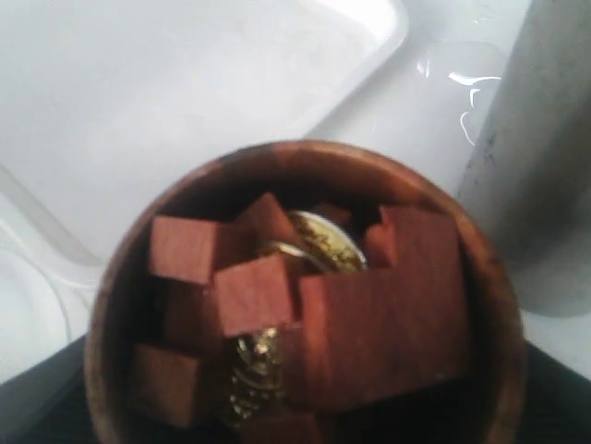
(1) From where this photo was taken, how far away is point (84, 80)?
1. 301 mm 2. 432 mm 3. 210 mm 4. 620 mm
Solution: 3
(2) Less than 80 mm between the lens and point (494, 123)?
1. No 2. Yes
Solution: 1
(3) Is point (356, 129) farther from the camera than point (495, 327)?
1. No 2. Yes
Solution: 2
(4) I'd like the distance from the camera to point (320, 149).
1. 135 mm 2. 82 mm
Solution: 2
